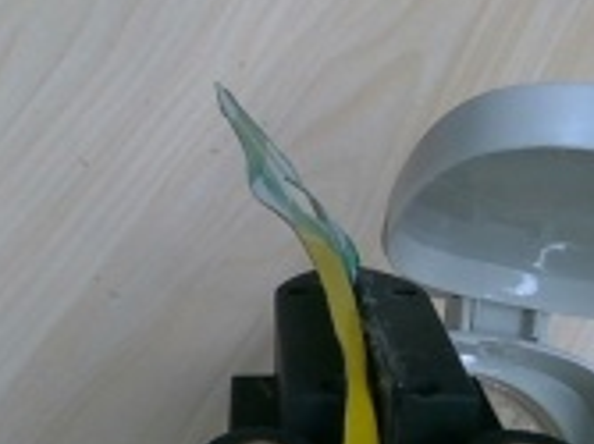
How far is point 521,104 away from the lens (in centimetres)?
12.1

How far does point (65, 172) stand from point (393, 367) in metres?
0.233

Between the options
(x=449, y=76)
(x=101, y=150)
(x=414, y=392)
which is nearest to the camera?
(x=414, y=392)

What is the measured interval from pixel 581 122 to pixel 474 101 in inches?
0.67

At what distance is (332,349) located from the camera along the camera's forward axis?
0.093 metres

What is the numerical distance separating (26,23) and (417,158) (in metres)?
0.228

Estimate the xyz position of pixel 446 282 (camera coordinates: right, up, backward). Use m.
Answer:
(0.035, -0.014, -0.181)

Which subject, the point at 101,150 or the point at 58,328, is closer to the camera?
the point at 58,328

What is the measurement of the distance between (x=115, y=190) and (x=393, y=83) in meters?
0.119

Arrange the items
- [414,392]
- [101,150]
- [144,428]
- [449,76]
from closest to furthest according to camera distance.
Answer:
[414,392] < [144,428] < [101,150] < [449,76]

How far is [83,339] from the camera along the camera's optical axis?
0.275 metres

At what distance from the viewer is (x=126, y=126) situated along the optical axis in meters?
0.302

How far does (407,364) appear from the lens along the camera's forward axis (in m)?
0.086

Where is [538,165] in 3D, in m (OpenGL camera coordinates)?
(0.043, 0.010, -0.140)

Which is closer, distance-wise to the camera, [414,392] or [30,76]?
[414,392]

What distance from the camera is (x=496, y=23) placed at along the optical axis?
0.333 meters

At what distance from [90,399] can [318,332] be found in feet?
0.631

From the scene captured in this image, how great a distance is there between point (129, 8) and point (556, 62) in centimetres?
17.7

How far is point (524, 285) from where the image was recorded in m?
0.182

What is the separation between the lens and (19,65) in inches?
12.06

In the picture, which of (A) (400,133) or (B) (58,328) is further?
(A) (400,133)

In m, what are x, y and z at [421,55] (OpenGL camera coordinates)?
(0.051, 0.068, -0.325)

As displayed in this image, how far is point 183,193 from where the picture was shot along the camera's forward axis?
0.296 meters
